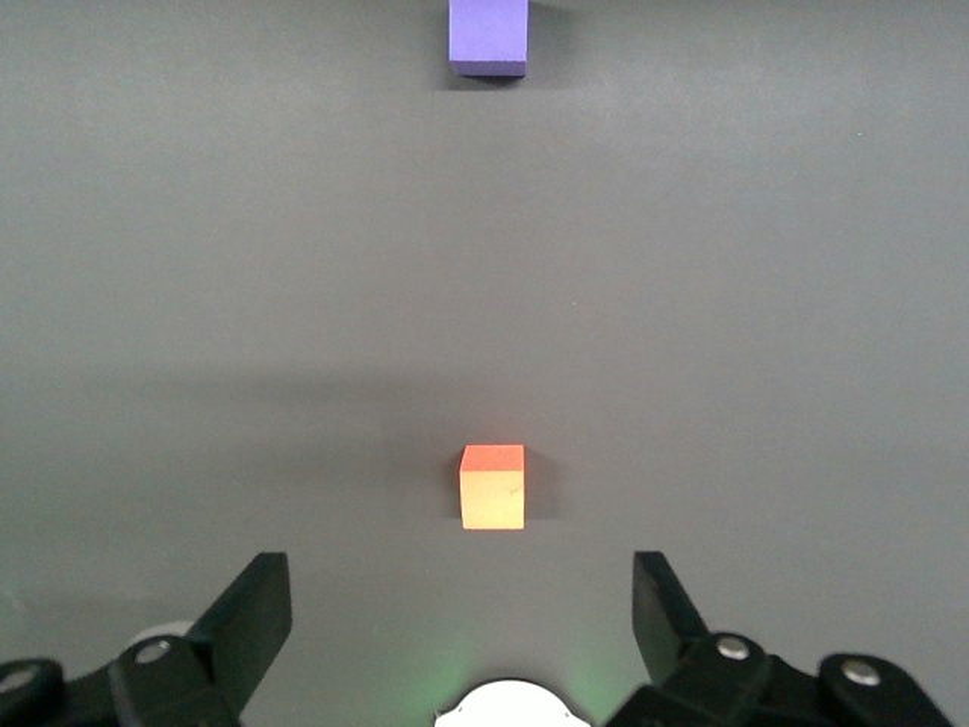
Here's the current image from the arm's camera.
**Compared with 0.03 metres, is the orange block at pixel (492, 468) narrower? (Y/N)**
N.

**To get the orange block at pixel (492, 468) onto the purple block at pixel (489, 29), is the required image direction down or up?**
Up.

